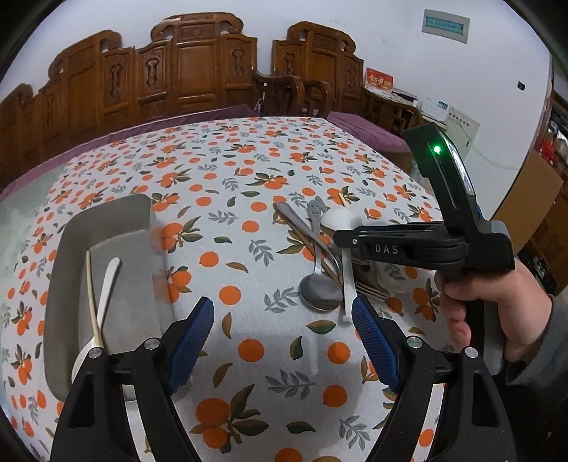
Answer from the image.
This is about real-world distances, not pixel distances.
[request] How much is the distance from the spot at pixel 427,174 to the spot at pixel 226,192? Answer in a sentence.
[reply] The estimated distance from the spot at pixel 226,192 to the spot at pixel 427,174 is 26.1 centimetres.
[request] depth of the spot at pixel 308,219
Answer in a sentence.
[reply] From the lens, the spot at pixel 308,219 is about 28.6 centimetres away.
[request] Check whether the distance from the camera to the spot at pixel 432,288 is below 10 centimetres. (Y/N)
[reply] N
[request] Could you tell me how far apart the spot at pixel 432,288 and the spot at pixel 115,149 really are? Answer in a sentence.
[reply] distance from the spot at pixel 432,288 to the spot at pixel 115,149 is roughly 71.4 centimetres
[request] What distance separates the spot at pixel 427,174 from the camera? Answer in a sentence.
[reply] In camera coordinates, the spot at pixel 427,174 has a depth of 12.0 centimetres.
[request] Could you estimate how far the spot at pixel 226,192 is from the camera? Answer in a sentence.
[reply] The spot at pixel 226,192 sits 30.5 centimetres from the camera.
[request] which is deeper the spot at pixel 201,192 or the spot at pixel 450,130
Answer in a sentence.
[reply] Comparing how far the spot at pixel 201,192 and the spot at pixel 450,130 are from the camera, the farther is the spot at pixel 450,130.
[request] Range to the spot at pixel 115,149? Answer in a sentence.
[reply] The camera sees the spot at pixel 115,149 at a depth of 40.0 centimetres.
